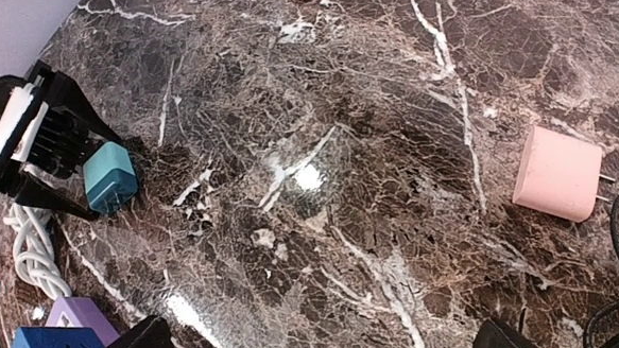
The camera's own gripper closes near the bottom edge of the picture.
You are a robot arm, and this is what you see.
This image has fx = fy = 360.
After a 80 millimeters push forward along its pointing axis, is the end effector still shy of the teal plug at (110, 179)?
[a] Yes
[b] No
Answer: [a]
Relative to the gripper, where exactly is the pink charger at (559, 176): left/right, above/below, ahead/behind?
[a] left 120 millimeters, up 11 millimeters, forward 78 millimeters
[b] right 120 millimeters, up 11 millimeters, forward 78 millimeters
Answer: [b]
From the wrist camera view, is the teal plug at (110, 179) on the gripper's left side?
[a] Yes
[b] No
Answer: [a]
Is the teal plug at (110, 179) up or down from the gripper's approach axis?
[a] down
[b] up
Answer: [a]
